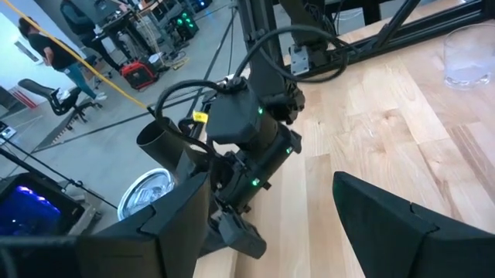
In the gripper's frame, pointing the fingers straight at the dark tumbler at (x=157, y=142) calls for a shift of 6.7 inches to the left and 3.7 inches down.
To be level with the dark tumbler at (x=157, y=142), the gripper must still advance 12.1 inches.
